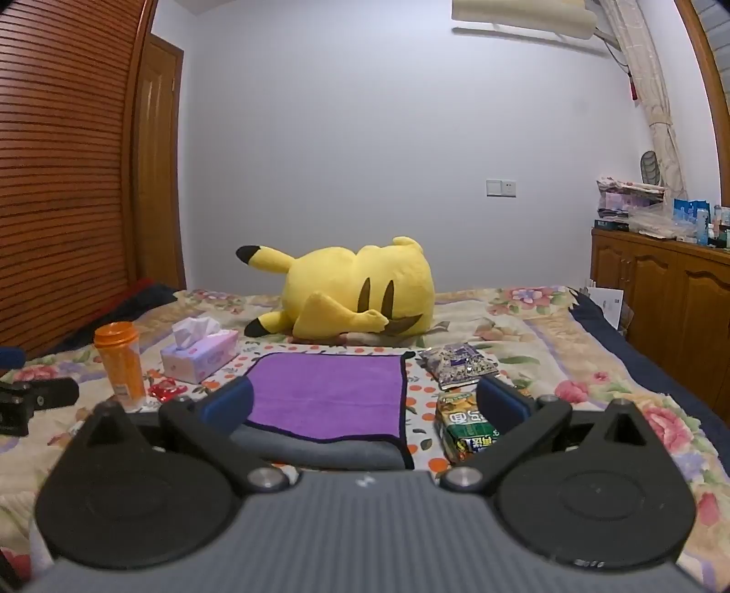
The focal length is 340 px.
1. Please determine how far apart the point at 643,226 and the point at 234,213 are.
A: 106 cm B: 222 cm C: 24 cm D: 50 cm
B
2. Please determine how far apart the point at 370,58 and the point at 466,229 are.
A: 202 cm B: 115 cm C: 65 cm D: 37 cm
B
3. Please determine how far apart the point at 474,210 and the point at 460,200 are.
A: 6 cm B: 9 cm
B
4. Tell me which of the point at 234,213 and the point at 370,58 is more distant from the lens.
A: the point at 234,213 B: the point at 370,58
A
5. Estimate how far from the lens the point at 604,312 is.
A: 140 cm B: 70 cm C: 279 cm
A
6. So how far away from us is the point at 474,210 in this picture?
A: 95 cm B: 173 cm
B
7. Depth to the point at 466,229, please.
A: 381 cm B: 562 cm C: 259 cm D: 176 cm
D
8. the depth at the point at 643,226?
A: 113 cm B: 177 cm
A
